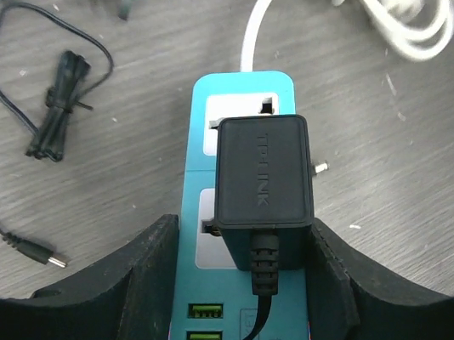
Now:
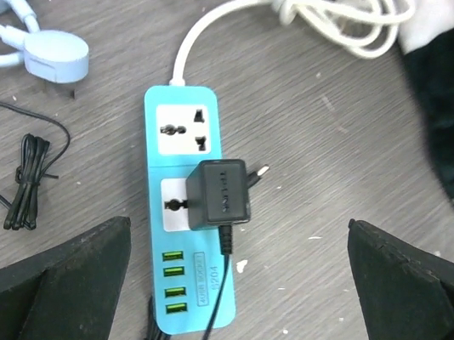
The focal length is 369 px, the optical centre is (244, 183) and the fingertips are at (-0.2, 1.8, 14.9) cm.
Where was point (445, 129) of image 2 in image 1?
out of view
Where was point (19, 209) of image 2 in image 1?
[46, 136]
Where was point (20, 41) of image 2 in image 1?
out of view
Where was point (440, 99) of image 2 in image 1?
out of view
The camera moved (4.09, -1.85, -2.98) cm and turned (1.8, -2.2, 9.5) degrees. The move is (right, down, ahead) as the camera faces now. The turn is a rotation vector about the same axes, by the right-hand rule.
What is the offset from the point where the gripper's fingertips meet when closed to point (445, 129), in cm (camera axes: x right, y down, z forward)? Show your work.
Same point in image 1: out of view, so can't triangulate
Depth ≈ 32.2 cm
Right of the camera ≈ 17.7 cm
Down from the camera ≈ -4.7 cm
From the fingertips = (right, down, depth) − fingertips = (17.7, -4.7, 32.2) − (-0.2, 1.8, 14.9) = (17.9, -6.5, 17.3) cm
Between the fingers? no
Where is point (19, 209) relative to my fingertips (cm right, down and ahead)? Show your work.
Same point in image 1: (46, 136)
Lens distortion: small
Corrected for the turn = (46, 136) rotated by (-1.8, 2.2, -9.5) degrees = (60, 180)
Disparity in x = 60 − 19 = 41 px
Pixels from centre = 60 − 244 = -184 px
Depth = (focal length × move right − pixels from centre × move ahead) / disparity = (369 × 4.09 − (-184) × (-2.98)) / 41 = (1509.21 − 548.32) / 41 = 960.89 / 41 = 23.4 cm
Right of the camera ≈ -14.4 cm
Down from the camera ≈ 1.7 cm
From the fingertips = (right, down, depth) − fingertips = (-14.4, 1.7, 23.4) − (-0.2, 1.8, 14.9) = (-14.2, -0.1, 8.5) cm
Between the fingers? no
